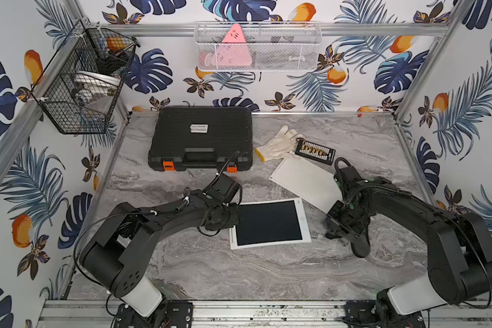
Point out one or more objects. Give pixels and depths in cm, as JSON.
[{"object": "black screwdriver bit box", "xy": [324, 154], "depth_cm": 108.8}, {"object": "black plastic tool case", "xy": [189, 139], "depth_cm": 107.7}, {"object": "white knit work glove", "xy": [283, 142], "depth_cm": 114.0}, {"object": "aluminium base rail", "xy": [87, 318], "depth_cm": 77.1}]
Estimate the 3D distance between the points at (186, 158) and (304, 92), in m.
0.558
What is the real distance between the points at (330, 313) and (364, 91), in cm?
84.5
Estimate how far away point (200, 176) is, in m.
1.049
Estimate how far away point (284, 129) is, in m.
1.180
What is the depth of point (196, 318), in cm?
77.3
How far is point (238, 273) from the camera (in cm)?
84.0
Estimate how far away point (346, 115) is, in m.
1.270
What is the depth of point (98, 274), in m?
0.464
